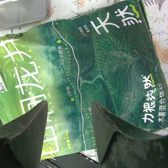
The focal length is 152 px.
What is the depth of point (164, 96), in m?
0.210
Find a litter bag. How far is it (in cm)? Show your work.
Pixel: (102, 66)
Edge pixels: (59, 19), (95, 145)
Span in pixels = √((95 − 59)² + (145 − 19)²) = 131 px
Real span ≈ 19.2 cm
Distance from the camera = focal length × real span ÷ span in pixels = 152 × 19.2 ÷ 131 = 22.3 cm
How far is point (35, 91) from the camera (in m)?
0.224
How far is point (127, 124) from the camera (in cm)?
8.8
